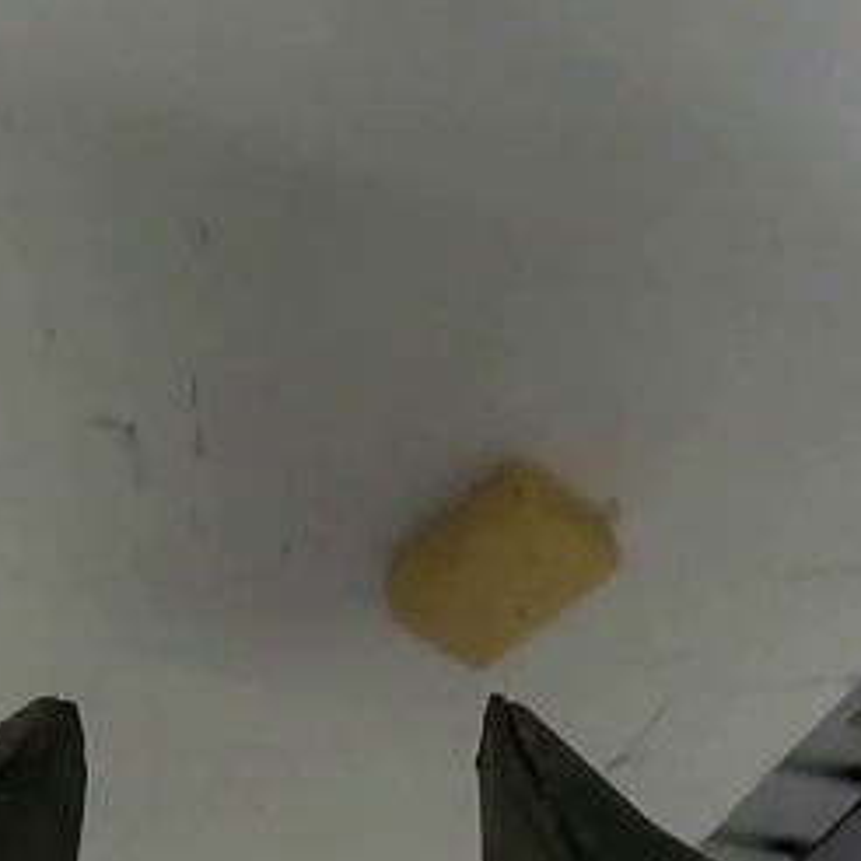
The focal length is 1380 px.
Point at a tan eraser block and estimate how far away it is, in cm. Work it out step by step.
Pixel: (519, 551)
Edge pixels: (416, 631), (580, 500)
Apparent span = √((580 - 416)² + (631 - 500)²) = 210 px
Physical span ≈ 3.4 cm
Distance = focal length · physical span / apparent span = 1380 · 3.4 / 210 = 22.3 cm
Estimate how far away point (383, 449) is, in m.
0.217
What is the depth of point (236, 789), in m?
0.279
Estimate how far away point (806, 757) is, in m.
0.307
